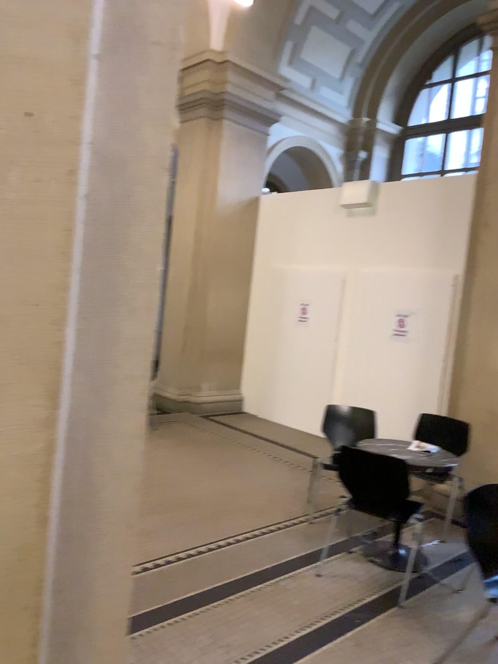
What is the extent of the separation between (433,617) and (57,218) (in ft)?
9.54

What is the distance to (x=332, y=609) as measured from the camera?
2.93m

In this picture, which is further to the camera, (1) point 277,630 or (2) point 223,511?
(2) point 223,511

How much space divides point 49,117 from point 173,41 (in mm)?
389

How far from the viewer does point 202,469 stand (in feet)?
16.3

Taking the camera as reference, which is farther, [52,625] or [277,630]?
[277,630]

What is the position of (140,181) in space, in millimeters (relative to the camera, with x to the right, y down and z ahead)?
(-248, -335, 1247)

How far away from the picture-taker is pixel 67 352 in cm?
123

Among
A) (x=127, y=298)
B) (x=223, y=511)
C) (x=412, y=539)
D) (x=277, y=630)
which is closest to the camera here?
(x=127, y=298)

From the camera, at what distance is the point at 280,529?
154 inches

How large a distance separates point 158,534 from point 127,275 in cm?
279

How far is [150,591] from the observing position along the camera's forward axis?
293 cm

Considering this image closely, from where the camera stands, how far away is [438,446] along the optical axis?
13.1ft

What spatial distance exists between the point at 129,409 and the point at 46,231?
17.8 inches

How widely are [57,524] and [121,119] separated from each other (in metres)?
0.92

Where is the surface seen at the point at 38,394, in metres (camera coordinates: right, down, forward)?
(-0.40, 0.12, 1.06)

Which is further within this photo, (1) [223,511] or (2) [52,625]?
(1) [223,511]

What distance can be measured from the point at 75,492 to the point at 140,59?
0.98 m

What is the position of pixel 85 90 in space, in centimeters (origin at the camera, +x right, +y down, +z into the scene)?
(-36, -52, 120)

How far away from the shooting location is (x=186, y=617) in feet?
9.03

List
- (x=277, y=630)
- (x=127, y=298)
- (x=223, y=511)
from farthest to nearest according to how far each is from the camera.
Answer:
(x=223, y=511) > (x=277, y=630) > (x=127, y=298)

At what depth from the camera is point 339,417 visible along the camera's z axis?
14.8 feet

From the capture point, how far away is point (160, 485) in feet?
14.8
